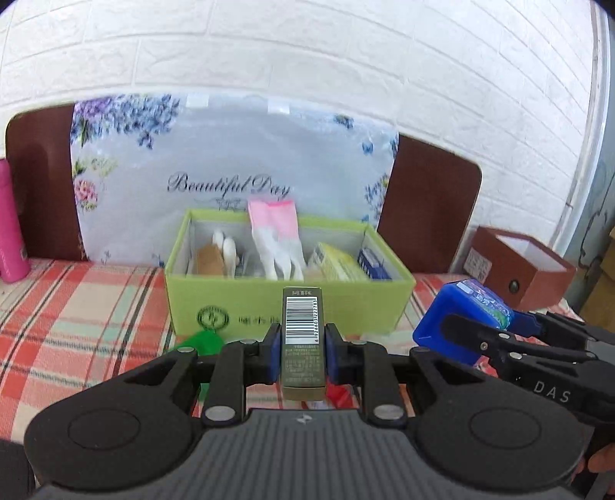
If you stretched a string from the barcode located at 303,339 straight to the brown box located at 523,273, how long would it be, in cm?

49.9 cm

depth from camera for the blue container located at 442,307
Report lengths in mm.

183 mm

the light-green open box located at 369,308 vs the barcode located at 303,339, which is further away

The light-green open box

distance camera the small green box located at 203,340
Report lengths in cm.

27.8 cm

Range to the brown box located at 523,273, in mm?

418 mm

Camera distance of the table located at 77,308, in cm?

28.4 cm

